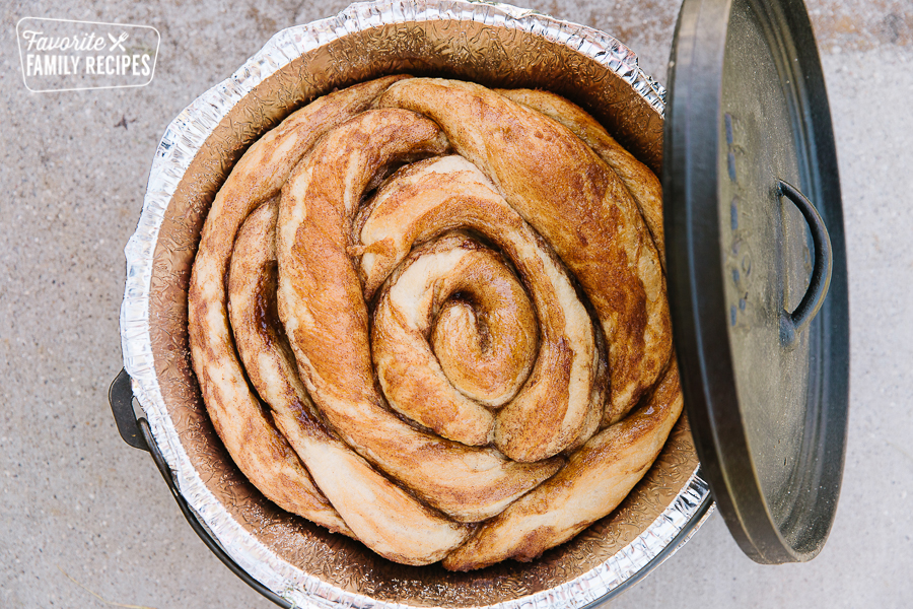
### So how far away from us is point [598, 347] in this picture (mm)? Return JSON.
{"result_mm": 426}

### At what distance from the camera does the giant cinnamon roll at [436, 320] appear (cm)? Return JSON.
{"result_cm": 41.4}

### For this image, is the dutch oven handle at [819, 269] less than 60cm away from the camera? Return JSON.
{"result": true}

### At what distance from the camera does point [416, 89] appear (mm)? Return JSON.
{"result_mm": 432}

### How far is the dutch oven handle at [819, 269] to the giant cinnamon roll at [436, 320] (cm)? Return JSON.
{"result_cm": 20.3}

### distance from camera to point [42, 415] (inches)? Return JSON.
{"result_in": 22.3}

